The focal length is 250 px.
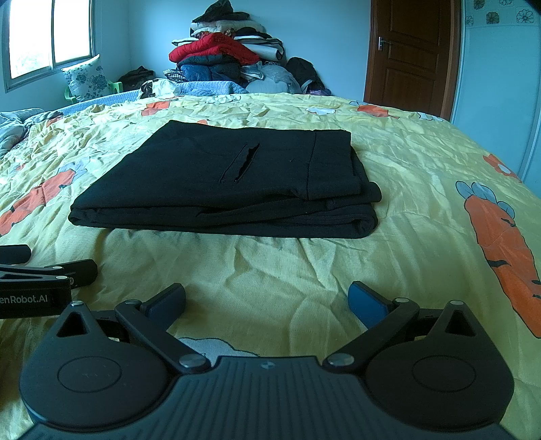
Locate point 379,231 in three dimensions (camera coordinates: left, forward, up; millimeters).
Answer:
(-89, 191, -2)

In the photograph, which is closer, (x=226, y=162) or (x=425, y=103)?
(x=226, y=162)

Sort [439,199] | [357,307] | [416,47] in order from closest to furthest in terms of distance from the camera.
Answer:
[357,307] → [439,199] → [416,47]

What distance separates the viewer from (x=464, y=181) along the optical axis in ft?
0.86

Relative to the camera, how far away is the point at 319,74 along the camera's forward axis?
6.714 ft

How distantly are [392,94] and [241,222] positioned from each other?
2445 mm

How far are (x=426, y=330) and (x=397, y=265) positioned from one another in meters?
0.09

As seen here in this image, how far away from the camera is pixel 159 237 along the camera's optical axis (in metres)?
0.19

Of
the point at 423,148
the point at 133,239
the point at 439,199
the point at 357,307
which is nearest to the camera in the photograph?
the point at 357,307

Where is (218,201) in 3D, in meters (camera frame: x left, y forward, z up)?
(0.038, 0.185, 0.020)

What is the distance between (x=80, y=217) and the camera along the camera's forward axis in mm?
191

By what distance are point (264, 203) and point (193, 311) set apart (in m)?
0.09

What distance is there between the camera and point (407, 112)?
548mm

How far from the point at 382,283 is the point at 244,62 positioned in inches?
80.32

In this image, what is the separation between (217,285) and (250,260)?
0.097ft

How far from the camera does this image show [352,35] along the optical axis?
1.74 meters

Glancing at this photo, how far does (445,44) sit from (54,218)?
9.202 ft

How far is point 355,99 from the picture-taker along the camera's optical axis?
2121mm

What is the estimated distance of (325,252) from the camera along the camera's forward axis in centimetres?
17.5

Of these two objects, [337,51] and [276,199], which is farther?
[337,51]

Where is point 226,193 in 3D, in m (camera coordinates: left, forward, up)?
(0.032, 0.188, 0.027)

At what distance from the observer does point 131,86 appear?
2.06m

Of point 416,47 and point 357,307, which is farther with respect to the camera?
point 416,47
